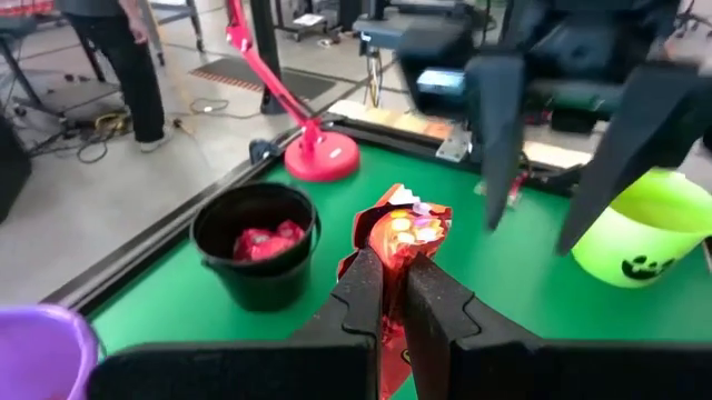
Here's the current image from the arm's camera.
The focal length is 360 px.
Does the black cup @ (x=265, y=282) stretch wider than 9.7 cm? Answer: Yep.
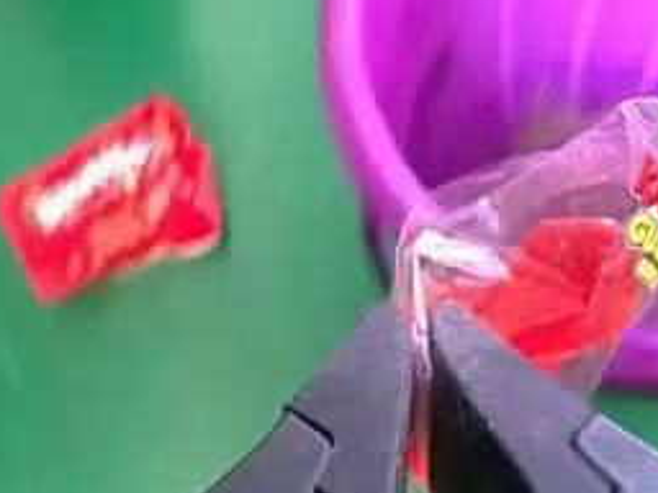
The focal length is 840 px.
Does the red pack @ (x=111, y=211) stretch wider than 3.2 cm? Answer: Yep.
